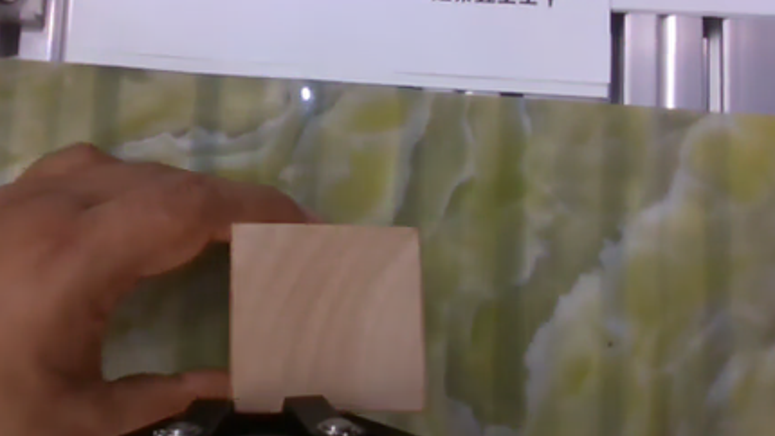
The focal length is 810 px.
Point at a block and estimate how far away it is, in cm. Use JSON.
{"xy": [325, 278], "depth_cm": 19.1}
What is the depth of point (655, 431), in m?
0.306
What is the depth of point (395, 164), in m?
0.316
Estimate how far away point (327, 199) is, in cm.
31.4
